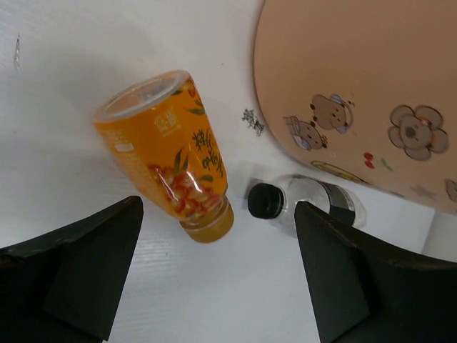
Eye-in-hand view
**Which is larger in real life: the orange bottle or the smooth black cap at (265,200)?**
The orange bottle.

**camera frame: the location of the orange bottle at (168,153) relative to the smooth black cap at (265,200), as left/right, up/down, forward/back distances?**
0.065 m to the left, 0.033 m up, 0.091 m back.

